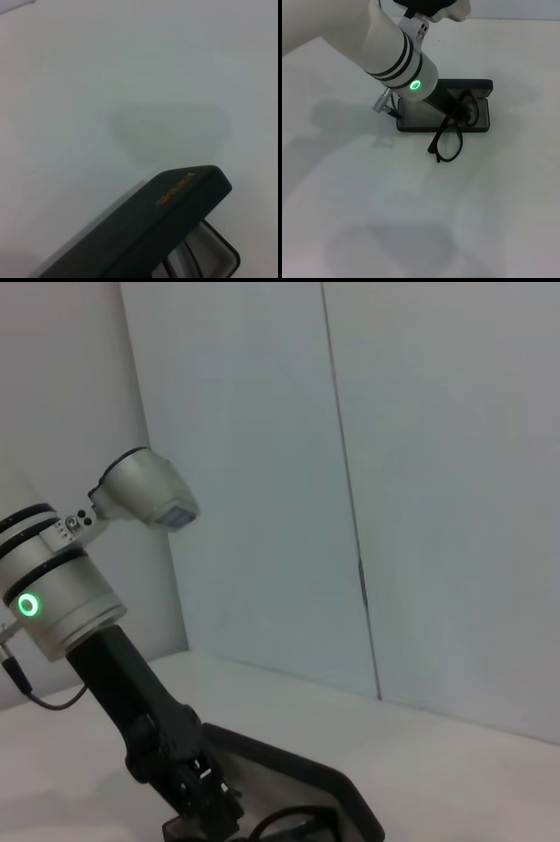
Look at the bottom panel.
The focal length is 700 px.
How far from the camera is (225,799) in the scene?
1.490 feet

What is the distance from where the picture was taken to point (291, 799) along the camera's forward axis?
48.0cm

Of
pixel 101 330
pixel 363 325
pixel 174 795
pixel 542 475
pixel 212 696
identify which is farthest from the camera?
pixel 101 330

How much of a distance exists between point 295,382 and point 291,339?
0.141ft

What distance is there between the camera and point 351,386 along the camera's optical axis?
2.277ft

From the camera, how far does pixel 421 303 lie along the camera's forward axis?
0.607 metres

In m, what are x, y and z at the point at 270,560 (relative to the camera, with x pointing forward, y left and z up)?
(0.868, 0.011, 0.001)

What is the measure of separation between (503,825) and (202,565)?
0.602m

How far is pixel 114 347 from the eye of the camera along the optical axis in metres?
1.061

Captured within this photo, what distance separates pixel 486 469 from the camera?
59.2 cm

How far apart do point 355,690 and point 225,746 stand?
0.303 metres

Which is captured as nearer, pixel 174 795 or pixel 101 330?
pixel 174 795

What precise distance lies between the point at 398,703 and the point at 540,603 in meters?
0.220

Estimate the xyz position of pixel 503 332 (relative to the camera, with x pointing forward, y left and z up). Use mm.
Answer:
(552, -173, 177)

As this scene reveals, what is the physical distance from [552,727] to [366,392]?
13.57 inches

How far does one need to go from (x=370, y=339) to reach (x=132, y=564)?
0.554 m

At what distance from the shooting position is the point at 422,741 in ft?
2.133

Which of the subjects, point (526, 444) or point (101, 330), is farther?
point (101, 330)

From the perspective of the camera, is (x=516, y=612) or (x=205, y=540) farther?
(x=205, y=540)

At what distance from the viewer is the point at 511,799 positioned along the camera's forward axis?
53.5 cm

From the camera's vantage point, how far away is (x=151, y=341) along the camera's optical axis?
3.285 feet

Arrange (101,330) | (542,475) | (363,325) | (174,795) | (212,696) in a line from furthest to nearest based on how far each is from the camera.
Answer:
(101,330) > (212,696) > (363,325) > (542,475) > (174,795)

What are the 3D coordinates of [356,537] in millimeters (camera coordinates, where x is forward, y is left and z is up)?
(736, -80, 25)
